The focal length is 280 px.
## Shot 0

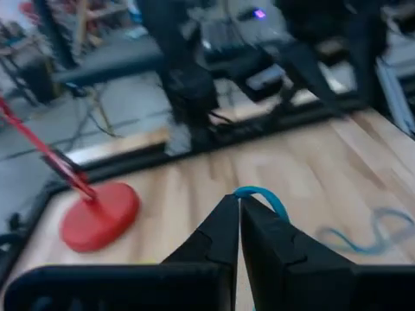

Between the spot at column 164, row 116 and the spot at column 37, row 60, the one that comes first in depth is the spot at column 164, row 116.
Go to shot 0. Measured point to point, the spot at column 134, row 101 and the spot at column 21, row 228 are 3.003 m apart.
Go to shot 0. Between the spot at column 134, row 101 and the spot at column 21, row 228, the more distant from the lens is the spot at column 134, row 101.
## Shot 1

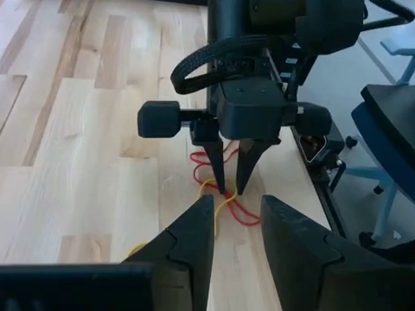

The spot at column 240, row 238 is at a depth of 0.282 m.
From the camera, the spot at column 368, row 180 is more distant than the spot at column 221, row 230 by 1.205 m.
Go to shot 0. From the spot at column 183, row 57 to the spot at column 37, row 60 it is 4.100 m.
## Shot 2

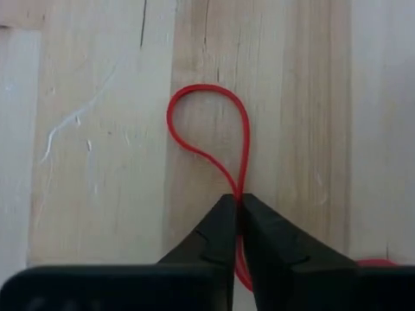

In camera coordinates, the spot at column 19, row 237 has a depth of 0.097 m.
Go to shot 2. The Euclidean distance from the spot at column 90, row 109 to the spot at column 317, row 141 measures 0.082 m.
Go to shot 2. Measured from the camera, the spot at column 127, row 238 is 0.099 m away.
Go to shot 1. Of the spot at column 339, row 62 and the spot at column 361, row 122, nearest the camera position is the spot at column 361, row 122.
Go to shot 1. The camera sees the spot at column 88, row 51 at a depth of 0.441 m.
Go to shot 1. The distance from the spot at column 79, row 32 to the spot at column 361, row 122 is 1.141 m.
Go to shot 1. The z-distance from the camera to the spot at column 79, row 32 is 0.471 m.
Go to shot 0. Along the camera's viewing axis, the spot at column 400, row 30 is 0.244 m out.
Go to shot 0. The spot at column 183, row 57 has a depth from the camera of 0.513 m.
